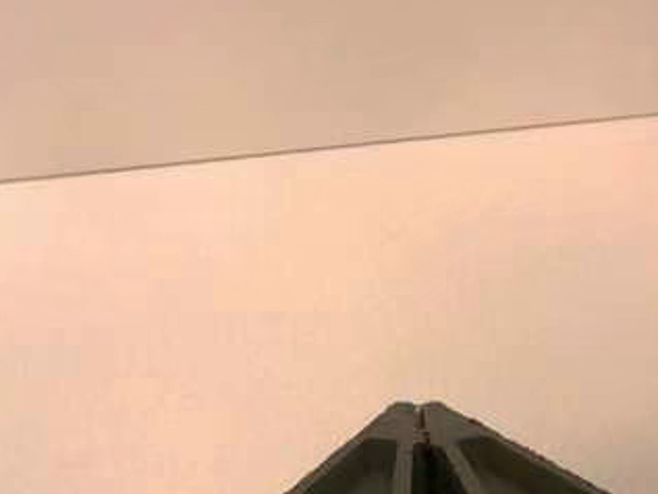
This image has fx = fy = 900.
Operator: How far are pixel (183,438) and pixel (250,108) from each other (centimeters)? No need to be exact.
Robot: approx. 25 cm
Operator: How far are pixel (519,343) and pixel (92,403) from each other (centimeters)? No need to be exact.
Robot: approx. 26 cm
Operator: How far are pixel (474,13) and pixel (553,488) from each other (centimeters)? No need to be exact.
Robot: approx. 57 cm
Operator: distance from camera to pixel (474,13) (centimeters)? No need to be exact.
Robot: approx. 63 cm
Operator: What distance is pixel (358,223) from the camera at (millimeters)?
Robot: approx. 634 mm
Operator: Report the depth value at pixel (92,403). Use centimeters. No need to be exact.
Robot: approx. 52 cm
